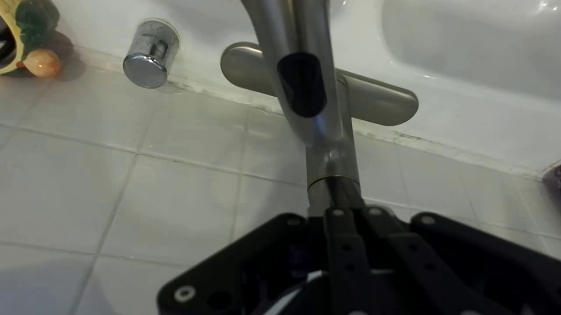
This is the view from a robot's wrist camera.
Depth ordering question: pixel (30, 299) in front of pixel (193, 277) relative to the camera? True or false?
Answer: False
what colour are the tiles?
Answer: The tiles are white or off-white.
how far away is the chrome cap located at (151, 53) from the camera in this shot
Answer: 30.4 centimetres
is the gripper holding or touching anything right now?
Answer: It doesn't clearly hold anything, but its tips are right at the faucet and may be touching it.
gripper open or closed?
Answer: Closed, or very nearly
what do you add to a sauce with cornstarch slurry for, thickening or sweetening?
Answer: Thickening
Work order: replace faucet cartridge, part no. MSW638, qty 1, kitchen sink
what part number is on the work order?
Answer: The part number is MSW638.
